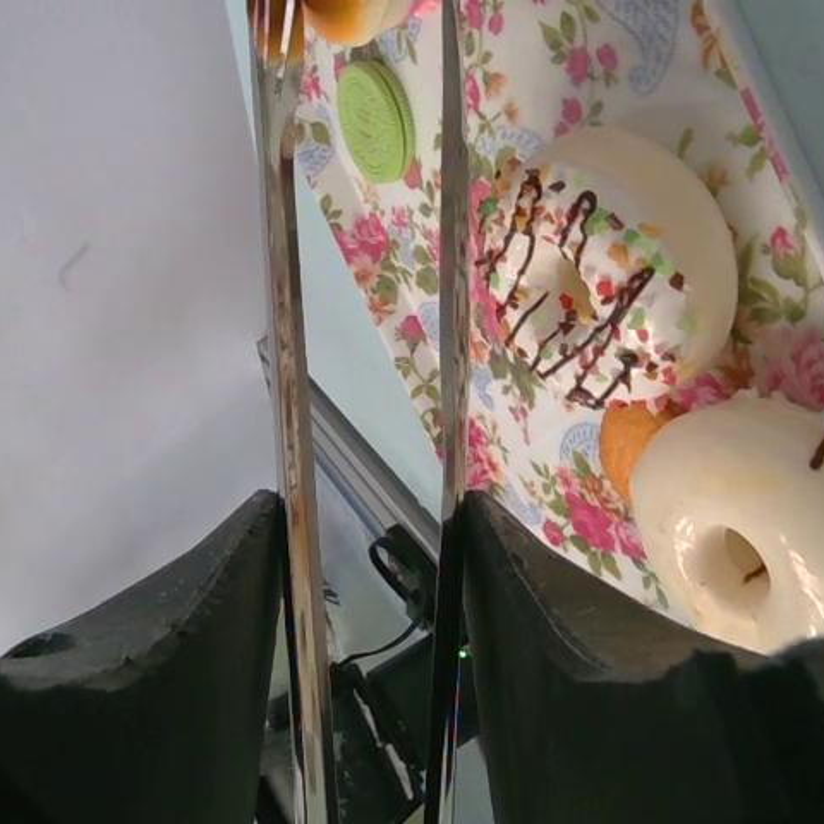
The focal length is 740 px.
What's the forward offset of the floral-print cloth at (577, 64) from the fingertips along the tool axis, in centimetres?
Estimated 10.2 cm.
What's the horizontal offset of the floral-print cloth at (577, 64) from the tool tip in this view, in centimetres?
That's 5.2 cm right.
